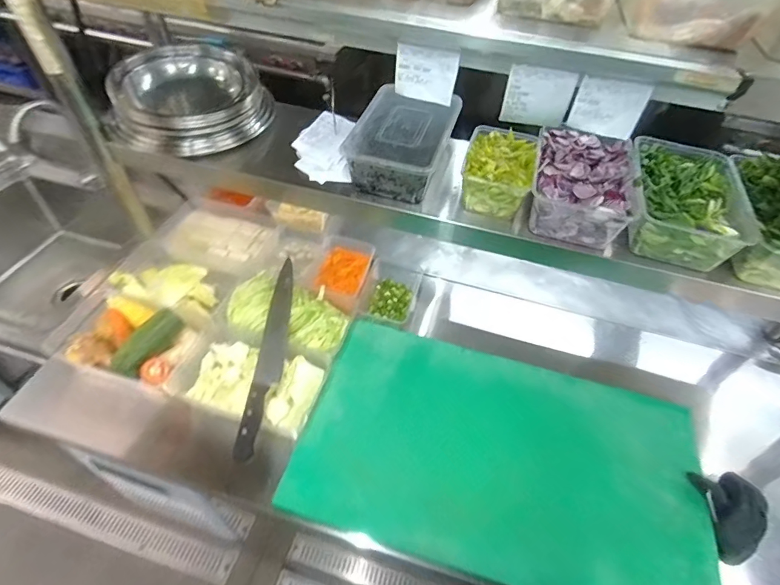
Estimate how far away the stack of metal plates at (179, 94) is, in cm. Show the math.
Opposite edges: (108, 99), (273, 99)
Real span ≈ 30.7 cm
Span in pixels = 273 - 108 = 165 px
Focal length ≈ 440 px
Distance from the camera = focal length · real span / span in pixels = 440 · 30.7 / 165 = 81.9 cm
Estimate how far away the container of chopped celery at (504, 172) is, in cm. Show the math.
Opposite edges: (500, 129), (500, 218)
Real span ≈ 15.4 cm
Span in pixels = 218 - 129 = 89 px
Distance from the camera = focal length · real span / span in pixels = 440 · 15.4 / 89 = 76.1 cm
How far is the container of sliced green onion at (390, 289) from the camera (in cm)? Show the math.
Opposite edges: (399, 265), (380, 322)
Real span ≈ 13.4 cm
Span in pixels = √((399 - 380)² + (322 - 265)²) = 60 px
Distance from the camera = focal length · real span / span in pixels = 440 · 13.4 / 60 = 98.3 cm
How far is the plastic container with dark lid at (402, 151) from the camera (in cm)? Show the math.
Opposite edges: (456, 95), (406, 203)
Real span ≈ 21.0 cm
Span in pixels = √((456 - 406)² + (203 - 95)²) = 119 px
Distance from the camera = focal length · real span / span in pixels = 440 · 21.0 / 119 = 77.6 cm
